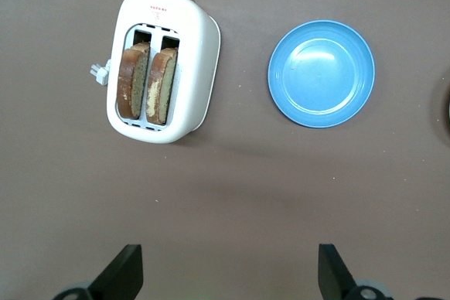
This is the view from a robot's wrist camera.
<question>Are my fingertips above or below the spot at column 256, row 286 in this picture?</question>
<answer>Above</answer>
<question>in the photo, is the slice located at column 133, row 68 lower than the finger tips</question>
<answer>No</answer>
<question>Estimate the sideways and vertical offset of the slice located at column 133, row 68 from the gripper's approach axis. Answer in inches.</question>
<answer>Left: 5 in, up: 5 in</answer>
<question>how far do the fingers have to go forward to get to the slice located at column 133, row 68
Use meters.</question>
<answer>0.22 m</answer>
